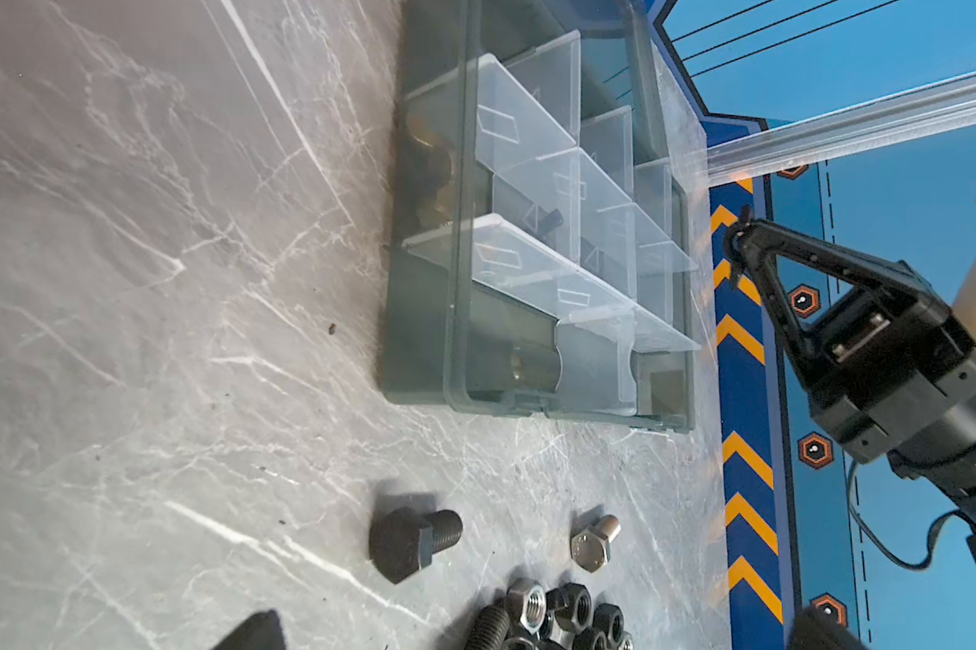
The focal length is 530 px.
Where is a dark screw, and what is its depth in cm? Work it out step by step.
Position in the image: (409, 537)
Edge pixels: (374, 562), (451, 510)
Apparent span = √((451 − 374)² + (562 − 510)²) = 93 px
Actual span ≈ 3.8 cm
Distance = focal length × actual span / apparent span = 530 × 3.8 / 93 = 21.7 cm
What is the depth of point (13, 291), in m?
0.13
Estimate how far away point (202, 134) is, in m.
0.17
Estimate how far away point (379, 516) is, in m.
0.22
